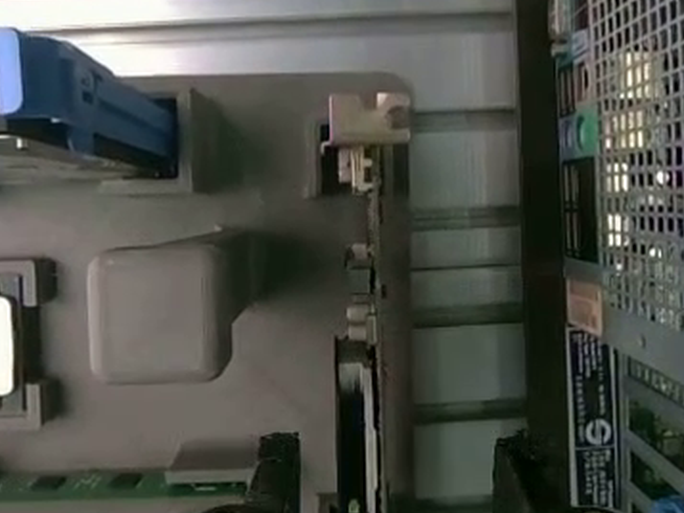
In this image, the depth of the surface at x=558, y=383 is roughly 294 mm.
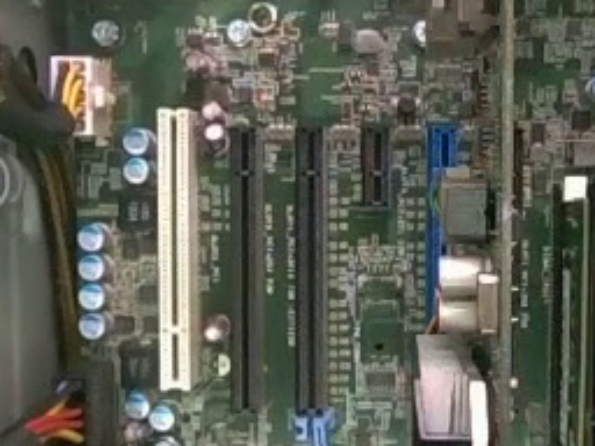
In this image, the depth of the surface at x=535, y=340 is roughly 285 mm.
